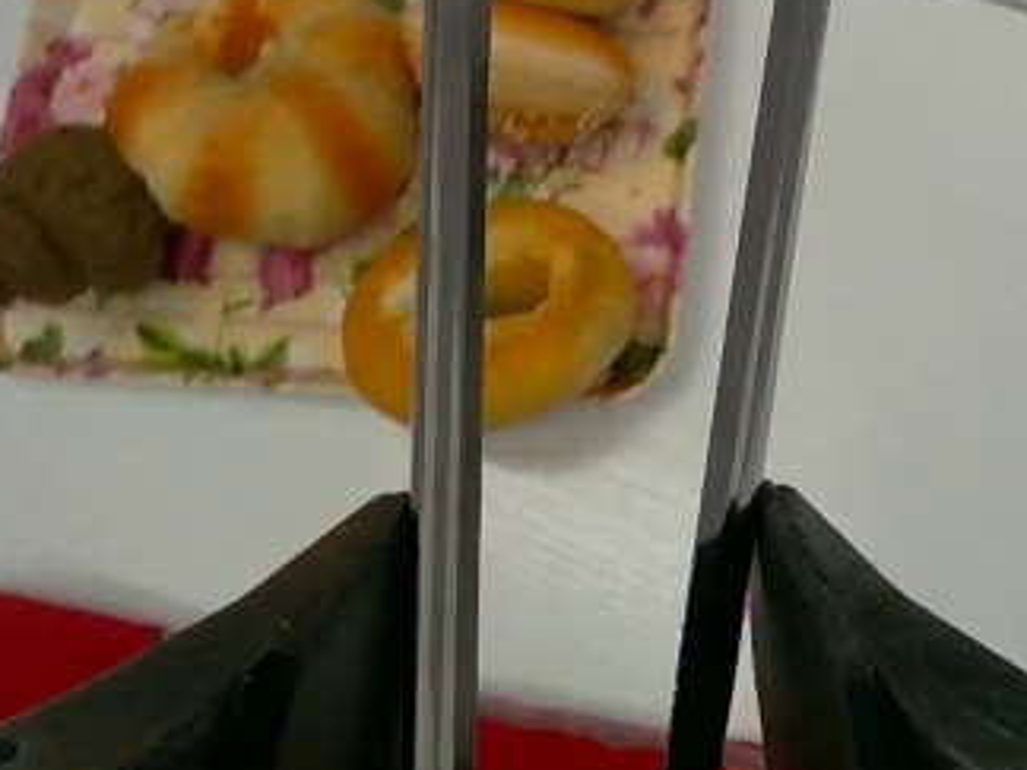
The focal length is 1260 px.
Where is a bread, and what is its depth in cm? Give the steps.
Position in the image: (267, 115)
Edge pixels: (158, 201), (398, 30)
Span in pixels = √((398 − 158)² + (201 − 30)²) = 295 px
Physical span ≈ 10.2 cm
Depth = focal length × physical span ÷ span in pixels = 1260 × 10.2 ÷ 295 = 43.6 cm
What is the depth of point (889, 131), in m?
0.425
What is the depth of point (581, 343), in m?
0.385
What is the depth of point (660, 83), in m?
0.448
